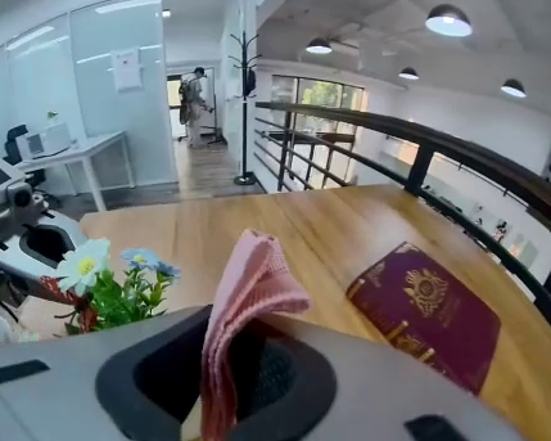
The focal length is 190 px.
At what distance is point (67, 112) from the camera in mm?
1243

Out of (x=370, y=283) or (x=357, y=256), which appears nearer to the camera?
(x=370, y=283)

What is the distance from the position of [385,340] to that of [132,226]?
49.6 cm

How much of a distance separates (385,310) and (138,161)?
105.85 inches

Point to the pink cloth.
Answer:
[247,275]

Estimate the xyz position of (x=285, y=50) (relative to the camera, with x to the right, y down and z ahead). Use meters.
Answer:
(0.452, -3.899, 3.736)

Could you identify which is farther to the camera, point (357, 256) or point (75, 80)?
point (75, 80)

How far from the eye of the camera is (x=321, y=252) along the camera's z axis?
361mm

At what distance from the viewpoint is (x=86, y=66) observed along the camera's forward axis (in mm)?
1111

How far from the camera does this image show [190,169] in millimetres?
2710

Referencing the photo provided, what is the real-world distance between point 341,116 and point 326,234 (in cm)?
91.4

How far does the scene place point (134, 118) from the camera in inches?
66.80

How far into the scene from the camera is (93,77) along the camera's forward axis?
121.8cm

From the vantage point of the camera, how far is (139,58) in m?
1.36

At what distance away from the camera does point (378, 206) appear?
53.1cm

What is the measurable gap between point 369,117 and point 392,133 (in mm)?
151

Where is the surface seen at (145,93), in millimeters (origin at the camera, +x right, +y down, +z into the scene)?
(-1369, -1448, 1602)

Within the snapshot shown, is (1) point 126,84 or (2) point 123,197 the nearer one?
(1) point 126,84
